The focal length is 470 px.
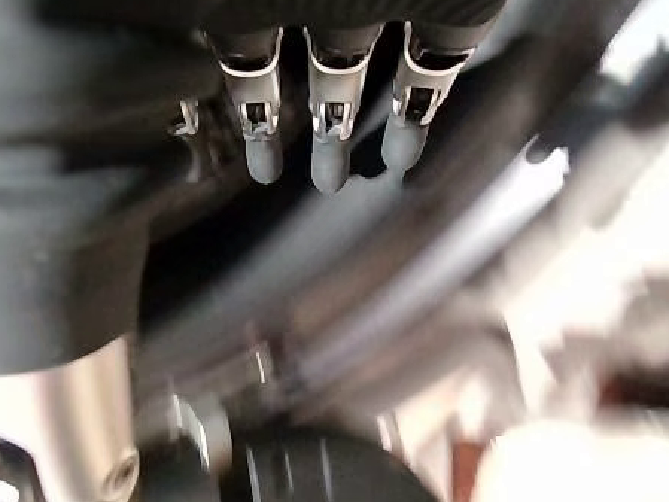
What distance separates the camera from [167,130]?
0.072 meters

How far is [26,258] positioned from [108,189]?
0.051 ft

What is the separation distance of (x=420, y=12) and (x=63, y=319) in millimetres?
81

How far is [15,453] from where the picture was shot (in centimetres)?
8.8

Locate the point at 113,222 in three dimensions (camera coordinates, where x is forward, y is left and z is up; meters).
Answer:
(0.066, 0.032, 0.004)

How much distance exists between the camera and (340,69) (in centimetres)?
14.5

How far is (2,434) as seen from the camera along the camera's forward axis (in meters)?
0.081

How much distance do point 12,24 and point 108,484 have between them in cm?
9.3

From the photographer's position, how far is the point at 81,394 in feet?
0.270

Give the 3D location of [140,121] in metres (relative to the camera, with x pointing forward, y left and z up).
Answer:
(0.065, 0.027, 0.018)

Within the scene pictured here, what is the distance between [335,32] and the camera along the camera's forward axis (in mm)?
129

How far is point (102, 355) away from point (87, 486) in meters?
0.035

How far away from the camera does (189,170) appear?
7.5cm

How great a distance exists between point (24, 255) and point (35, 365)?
0.025 meters

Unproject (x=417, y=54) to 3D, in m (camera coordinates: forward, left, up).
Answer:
(0.135, -0.021, 0.051)

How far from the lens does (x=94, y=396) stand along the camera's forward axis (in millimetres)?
85

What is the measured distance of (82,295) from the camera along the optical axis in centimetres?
7.2

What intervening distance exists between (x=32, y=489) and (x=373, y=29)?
0.137 meters
